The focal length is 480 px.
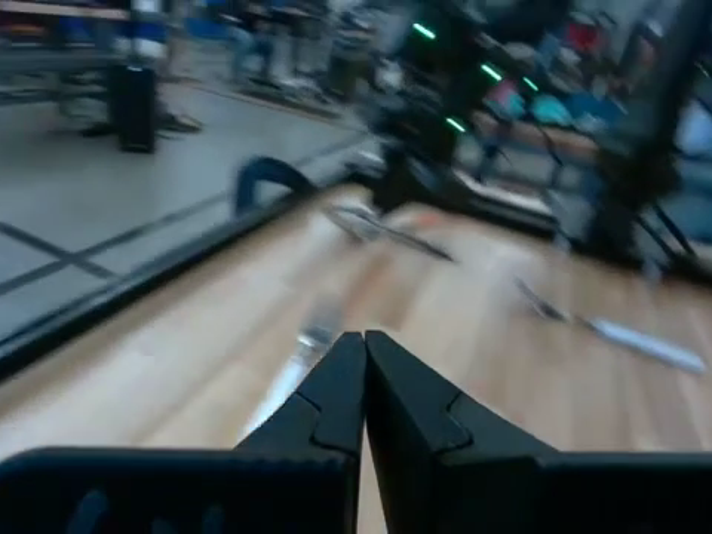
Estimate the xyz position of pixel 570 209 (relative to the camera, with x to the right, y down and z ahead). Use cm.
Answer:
(29.9, -8.0, 69.3)

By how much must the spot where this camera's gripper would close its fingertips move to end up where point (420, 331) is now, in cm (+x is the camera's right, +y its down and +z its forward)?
(5.1, 3.4, 29.9)

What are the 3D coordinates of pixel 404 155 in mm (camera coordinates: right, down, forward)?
(49, -117, 510)

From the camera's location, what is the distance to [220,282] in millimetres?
411

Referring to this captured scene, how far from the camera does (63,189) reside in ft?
8.310

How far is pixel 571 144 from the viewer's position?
5.125ft

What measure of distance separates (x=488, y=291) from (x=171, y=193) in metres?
2.628

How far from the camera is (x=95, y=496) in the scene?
3.3 cm

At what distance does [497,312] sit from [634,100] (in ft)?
1.072

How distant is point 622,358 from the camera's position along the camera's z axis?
0.434 m

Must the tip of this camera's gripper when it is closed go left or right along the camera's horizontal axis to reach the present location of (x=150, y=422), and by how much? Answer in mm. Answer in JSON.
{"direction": "left", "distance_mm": 119}

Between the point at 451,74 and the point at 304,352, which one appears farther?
the point at 451,74

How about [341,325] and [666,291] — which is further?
[666,291]

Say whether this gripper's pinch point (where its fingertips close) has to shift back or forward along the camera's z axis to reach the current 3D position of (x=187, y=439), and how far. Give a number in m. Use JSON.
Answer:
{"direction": "forward", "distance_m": 0.149}

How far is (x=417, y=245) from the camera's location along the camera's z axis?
56.6cm

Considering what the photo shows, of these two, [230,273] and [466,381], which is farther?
[230,273]

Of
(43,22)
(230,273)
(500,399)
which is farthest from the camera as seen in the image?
(43,22)

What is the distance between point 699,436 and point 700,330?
19.7 centimetres

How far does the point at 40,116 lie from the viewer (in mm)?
3581

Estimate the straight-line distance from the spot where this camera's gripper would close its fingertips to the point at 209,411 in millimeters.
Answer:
204

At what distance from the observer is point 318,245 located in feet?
1.688

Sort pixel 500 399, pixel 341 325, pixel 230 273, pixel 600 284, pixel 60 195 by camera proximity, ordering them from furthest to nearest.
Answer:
pixel 60 195, pixel 600 284, pixel 230 273, pixel 341 325, pixel 500 399

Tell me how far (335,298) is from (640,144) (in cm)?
40.6

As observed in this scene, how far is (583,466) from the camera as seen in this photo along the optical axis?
36 mm

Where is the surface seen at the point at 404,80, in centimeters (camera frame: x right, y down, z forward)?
(4.6, -18.0, 47.0)

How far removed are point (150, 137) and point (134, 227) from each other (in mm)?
1295

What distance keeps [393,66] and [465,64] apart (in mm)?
69
